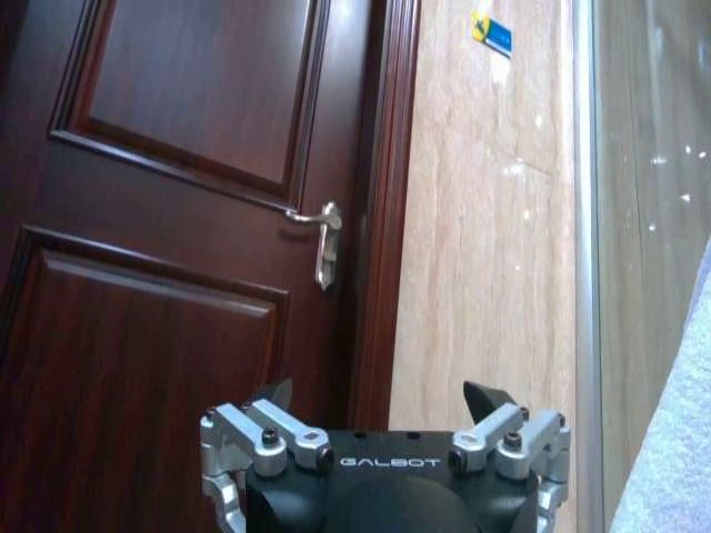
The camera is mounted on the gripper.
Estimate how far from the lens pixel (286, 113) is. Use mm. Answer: 792 millimeters
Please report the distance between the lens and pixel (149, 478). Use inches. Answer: 24.4 inches
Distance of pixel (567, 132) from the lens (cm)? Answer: 97.7 centimeters
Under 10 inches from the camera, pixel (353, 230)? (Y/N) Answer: N
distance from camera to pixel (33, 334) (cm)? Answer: 57.9 centimeters
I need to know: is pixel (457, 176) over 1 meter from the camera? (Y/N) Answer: N
